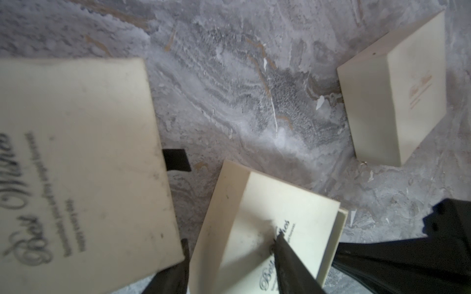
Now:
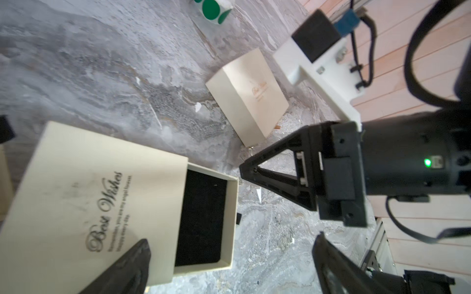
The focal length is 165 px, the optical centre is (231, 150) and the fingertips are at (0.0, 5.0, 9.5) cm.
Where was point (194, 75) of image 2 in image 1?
[328, 54]
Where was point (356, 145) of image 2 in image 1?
out of view
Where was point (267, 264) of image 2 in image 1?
[337, 287]
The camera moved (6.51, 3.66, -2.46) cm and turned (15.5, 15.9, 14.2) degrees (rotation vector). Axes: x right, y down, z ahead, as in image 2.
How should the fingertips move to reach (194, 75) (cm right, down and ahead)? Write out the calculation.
Same point in image 1: (328, 54)
Lens distortion: small
Without the rotation = (328, 54) rotated by (-15.5, -15.9, -14.2) degrees = (251, 101)
Disparity in x = 251 - 194 = 57 px
Pixels from centre = 251 - 231 = 20 px
Depth = (focal length * move right - pixels from centre * move ahead) / disparity = (165 * 6.51 - 20 * (-2.46)) / 57 = (1074.15 - (-49.2)) / 57 = 1123.35 / 57 = 19.7 cm
Right of the camera ≈ -4.3 cm
Down from the camera ≈ -8.3 cm
From the fingertips = (right, down, depth) - fingertips = (-4.3, -8.3, 19.7) - (0.0, 5.0, 9.5) = (-4.3, -13.3, 10.2) cm
Is that point where the fingertips would close? no
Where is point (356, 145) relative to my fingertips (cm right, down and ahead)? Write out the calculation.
Same point in image 1: out of view, so can't triangulate
Depth by eye ≈ 9.7 cm
Right of the camera = (x - centre x) * depth / focal length = (356 - 231) * 9.7 / 165 = 7.3 cm
Down from the camera = (y - centre y) * depth / focal length = (145 - 150) * 9.7 / 165 = -0.3 cm
From the fingertips = (right, down, depth) - fingertips = (7.3, -0.3, 9.7) - (0.0, 5.0, 9.5) = (7.3, -5.3, 0.2) cm
Is that point where the fingertips would close? no
